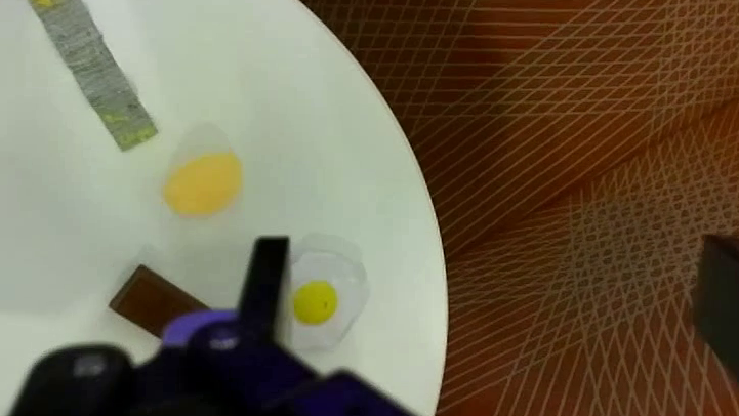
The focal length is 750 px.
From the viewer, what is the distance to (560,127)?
0.859 metres

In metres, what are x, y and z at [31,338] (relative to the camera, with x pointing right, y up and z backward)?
(-0.210, -0.081, -0.465)

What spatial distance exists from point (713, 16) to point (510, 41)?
26.0 cm

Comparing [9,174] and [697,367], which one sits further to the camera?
[697,367]

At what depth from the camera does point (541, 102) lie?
845 millimetres

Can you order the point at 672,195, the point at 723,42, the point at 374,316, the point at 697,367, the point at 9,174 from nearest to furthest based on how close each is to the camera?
the point at 9,174
the point at 374,316
the point at 697,367
the point at 672,195
the point at 723,42

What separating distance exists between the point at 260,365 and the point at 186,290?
0.394 meters

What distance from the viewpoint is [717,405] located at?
0.627 m

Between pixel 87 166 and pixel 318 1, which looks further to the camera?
pixel 318 1

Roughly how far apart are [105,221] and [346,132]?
0.531 feet

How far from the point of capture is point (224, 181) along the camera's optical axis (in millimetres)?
473

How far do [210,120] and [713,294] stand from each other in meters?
0.355

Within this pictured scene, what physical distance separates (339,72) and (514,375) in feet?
1.186

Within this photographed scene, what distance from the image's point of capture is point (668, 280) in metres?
0.734

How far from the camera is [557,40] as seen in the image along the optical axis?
83.2 centimetres

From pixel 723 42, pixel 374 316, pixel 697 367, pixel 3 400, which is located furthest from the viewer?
pixel 723 42

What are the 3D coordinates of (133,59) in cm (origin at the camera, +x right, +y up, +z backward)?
(-14.0, 8.8, -43.9)

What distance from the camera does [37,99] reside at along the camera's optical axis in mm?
428

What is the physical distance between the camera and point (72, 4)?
41.9cm

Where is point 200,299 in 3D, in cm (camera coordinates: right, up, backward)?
(-11.1, -6.0, -49.2)

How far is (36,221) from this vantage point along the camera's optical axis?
1.466 feet

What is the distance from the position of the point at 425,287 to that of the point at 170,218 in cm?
18.6

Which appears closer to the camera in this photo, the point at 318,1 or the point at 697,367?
the point at 697,367
